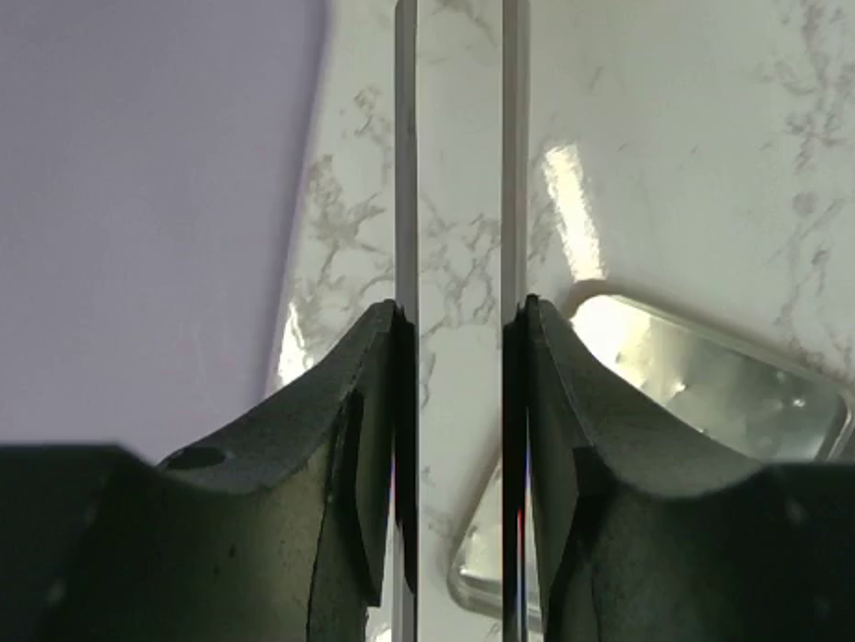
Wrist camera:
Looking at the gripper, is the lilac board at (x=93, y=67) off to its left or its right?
left

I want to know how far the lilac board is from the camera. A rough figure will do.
roughly 12 inches

